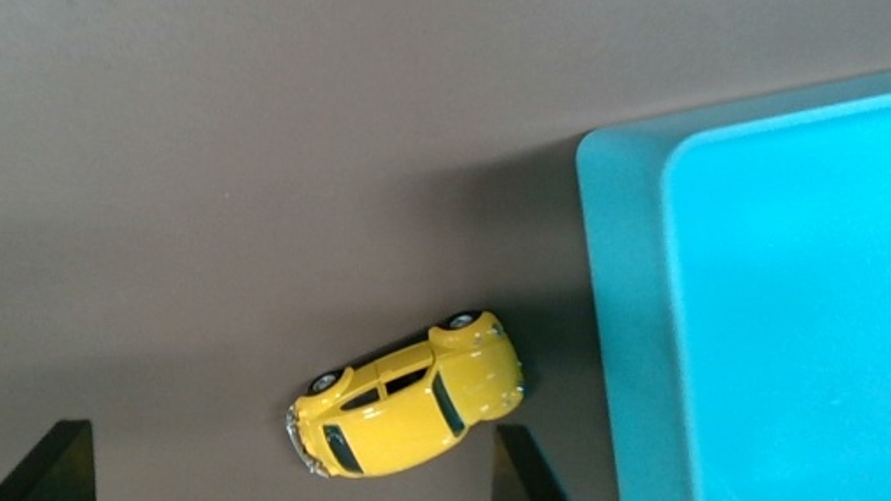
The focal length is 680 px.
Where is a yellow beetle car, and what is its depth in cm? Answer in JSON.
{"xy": [378, 417], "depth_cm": 28.9}
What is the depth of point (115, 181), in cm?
29.9
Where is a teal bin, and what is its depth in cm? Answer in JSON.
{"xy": [746, 220], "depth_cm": 31.2}
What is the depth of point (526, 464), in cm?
12.7
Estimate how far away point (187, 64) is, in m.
0.292
